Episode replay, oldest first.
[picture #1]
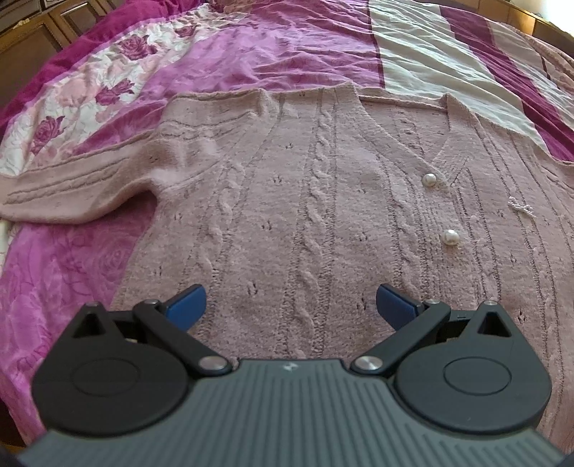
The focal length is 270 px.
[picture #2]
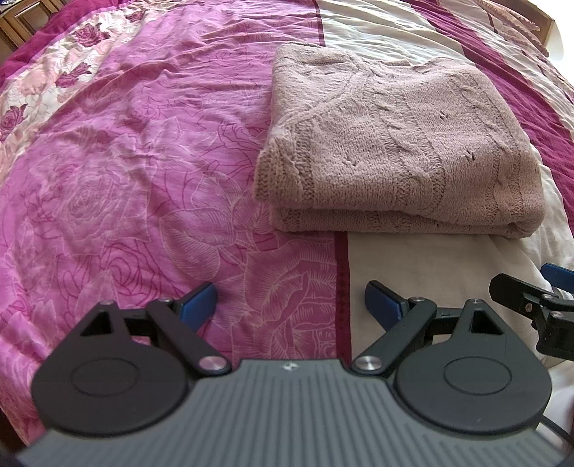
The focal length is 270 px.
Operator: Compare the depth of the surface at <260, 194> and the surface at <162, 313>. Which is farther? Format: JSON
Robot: {"answer": "surface at <260, 194>"}
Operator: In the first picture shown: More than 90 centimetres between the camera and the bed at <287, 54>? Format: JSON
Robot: {"answer": false}
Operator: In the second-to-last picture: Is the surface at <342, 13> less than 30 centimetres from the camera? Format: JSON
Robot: {"answer": false}
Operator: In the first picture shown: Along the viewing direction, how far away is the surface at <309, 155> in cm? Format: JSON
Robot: {"answer_cm": 25.2}
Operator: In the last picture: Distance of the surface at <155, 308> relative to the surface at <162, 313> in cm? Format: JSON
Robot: {"answer_cm": 0.5}
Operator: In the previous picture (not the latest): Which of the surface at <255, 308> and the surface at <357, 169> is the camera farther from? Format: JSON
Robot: {"answer": "surface at <357, 169>"}
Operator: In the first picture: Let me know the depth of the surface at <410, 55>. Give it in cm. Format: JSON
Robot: {"answer_cm": 42.7}
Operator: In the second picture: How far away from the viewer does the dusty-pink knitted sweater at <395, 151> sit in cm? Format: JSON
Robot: {"answer_cm": 14.5}
